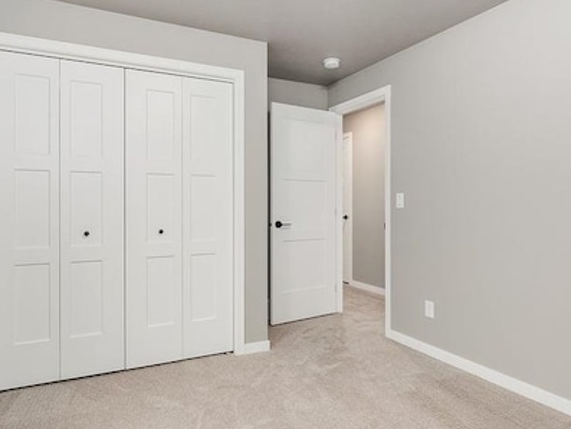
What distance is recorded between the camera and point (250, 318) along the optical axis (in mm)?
3156

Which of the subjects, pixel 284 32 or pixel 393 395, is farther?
pixel 284 32

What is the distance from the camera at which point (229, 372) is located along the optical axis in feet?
9.08

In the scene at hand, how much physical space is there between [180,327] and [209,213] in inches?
33.7

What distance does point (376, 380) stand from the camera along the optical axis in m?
2.67

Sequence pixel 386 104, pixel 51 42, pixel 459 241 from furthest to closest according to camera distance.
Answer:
pixel 386 104
pixel 459 241
pixel 51 42

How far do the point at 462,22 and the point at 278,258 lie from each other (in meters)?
2.40

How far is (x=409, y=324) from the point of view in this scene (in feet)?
11.0

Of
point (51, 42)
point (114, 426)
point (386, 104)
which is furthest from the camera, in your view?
point (386, 104)

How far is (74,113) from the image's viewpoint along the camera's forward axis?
2.55m

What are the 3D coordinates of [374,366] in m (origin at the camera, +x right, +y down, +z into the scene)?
(0.62, 1.07, 2.91)

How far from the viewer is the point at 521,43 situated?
8.21ft

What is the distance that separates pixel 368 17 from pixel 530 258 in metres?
1.87

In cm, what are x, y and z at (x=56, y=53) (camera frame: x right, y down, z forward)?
(-144, -101, 248)

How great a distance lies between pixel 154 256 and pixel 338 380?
1.50 m

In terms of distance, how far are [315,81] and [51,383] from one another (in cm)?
351

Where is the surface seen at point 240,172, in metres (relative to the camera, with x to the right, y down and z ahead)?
(-0.35, -0.33, 3.08)

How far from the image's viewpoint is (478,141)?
9.13 ft

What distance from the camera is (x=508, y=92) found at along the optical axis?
2.59 metres

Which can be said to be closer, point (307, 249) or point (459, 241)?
point (459, 241)

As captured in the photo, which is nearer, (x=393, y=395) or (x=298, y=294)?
(x=393, y=395)

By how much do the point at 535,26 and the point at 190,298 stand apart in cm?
284

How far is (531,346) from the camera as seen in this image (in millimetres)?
2486
